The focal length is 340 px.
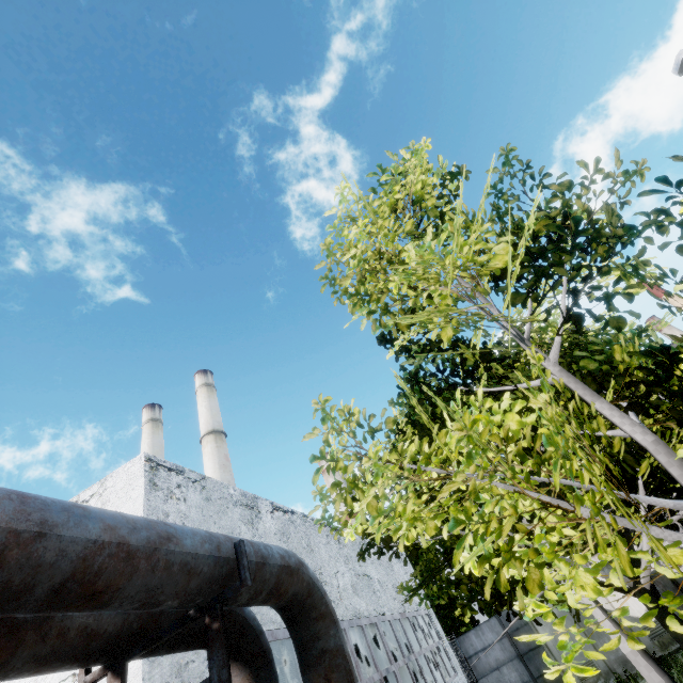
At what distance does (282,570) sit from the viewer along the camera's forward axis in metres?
3.76

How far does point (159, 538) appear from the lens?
2.55 meters

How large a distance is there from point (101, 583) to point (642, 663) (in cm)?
1320

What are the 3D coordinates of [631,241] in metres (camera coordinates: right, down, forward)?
(2.88, -0.99, 3.40)

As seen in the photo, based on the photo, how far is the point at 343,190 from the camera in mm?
5141

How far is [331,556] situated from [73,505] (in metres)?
10.1

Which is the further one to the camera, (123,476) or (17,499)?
(123,476)

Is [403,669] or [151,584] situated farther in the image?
[403,669]

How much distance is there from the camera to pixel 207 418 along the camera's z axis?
3291 cm

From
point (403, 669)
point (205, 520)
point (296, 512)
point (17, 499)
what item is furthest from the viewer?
point (403, 669)

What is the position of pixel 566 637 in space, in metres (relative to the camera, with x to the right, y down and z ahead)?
(1.59, 2.09, 2.41)

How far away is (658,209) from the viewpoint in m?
2.40

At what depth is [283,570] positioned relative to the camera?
377cm

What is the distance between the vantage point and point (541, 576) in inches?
104

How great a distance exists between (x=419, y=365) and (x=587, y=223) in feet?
10.3

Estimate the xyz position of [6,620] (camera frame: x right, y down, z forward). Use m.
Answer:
(-2.26, 1.88, 2.30)

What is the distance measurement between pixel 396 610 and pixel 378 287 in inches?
523

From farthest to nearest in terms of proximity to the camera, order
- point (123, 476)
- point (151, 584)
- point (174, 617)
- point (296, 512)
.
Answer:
point (296, 512) > point (123, 476) > point (174, 617) > point (151, 584)

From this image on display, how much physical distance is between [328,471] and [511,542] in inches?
58.5

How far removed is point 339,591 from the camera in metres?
9.66

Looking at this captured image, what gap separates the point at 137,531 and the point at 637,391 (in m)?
5.70

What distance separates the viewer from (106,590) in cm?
217
